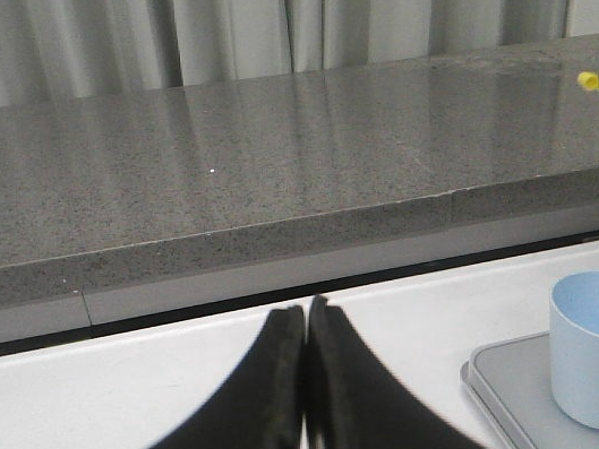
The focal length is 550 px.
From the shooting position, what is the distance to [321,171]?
24.93 inches

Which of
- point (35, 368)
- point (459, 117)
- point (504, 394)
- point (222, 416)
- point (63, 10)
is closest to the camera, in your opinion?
point (222, 416)

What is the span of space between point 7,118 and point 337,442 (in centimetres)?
103.9

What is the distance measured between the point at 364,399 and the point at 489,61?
3.558ft

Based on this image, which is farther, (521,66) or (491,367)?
(521,66)

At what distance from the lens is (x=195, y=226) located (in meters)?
0.54

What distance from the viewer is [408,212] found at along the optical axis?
1.830ft

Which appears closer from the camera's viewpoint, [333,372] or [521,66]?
[333,372]

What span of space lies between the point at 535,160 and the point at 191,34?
0.69 meters

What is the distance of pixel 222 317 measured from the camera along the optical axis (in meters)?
0.56

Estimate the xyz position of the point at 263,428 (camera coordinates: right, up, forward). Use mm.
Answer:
(-5, -26, 73)

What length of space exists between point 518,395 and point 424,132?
405 mm

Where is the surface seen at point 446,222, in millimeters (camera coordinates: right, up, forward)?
(152, 2, 574)

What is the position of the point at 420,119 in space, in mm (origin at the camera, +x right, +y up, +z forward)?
(170, 148, 775)

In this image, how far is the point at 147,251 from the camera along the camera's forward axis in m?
0.52

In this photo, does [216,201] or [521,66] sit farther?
[521,66]

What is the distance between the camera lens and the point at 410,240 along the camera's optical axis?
588 millimetres

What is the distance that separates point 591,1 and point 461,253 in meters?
0.87

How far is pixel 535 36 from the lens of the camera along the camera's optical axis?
3.943 ft

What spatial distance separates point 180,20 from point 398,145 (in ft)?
1.82

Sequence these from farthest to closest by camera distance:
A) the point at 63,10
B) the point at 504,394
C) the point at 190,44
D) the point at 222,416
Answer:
the point at 190,44, the point at 63,10, the point at 504,394, the point at 222,416

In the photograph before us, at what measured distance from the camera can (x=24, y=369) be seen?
522 mm

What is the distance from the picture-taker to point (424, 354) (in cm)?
49.4
